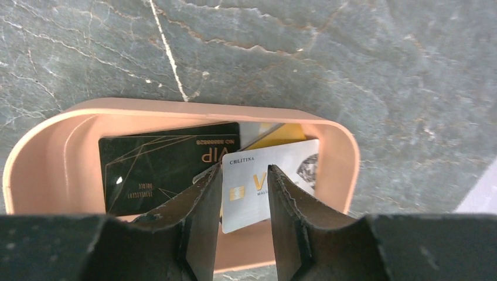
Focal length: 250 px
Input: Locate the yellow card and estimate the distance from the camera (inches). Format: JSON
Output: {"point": [281, 133], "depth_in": 7.3}
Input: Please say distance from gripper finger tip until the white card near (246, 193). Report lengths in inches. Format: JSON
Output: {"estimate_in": 1.4}
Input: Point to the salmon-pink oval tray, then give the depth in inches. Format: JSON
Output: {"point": [47, 152], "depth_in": 5.3}
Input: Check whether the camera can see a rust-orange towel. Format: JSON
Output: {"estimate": false}
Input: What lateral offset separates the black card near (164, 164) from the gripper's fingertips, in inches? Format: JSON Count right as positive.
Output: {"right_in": -2.0}
